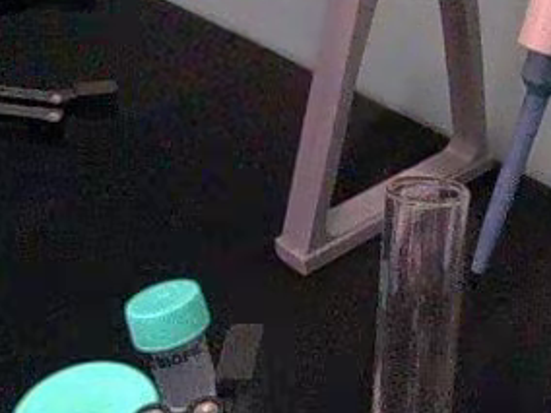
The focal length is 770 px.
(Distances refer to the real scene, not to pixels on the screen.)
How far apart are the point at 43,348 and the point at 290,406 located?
4.90 inches

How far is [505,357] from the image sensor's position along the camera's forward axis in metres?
0.366

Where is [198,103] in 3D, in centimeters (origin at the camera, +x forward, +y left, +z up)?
(59.3, 5.8, 7.9)

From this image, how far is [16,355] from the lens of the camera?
389 millimetres

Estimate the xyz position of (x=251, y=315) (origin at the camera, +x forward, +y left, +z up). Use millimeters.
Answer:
(402, 11, -54)

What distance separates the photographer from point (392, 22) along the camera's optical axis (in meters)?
0.545

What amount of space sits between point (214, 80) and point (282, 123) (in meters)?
0.091

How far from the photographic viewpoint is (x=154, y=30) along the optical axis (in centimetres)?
71.5

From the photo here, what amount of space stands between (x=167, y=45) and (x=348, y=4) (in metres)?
0.355

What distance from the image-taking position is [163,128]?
564mm

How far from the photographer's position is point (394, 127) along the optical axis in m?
0.550

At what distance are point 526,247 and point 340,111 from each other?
142 millimetres

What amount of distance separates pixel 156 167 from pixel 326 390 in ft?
0.728

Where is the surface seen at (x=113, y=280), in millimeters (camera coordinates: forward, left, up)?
(430, 84, -38)

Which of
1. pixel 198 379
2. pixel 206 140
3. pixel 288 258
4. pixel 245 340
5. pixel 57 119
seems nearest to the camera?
pixel 245 340

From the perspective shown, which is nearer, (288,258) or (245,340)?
(245,340)

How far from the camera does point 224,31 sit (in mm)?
706

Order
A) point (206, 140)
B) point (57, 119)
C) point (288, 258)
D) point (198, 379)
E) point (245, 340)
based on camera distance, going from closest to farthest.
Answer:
point (245, 340)
point (198, 379)
point (57, 119)
point (288, 258)
point (206, 140)

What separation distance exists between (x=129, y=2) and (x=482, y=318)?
53.1 centimetres

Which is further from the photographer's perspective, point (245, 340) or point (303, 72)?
point (303, 72)

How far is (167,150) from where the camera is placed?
1.766 ft

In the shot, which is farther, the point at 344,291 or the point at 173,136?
the point at 173,136

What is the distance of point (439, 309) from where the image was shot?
138 mm
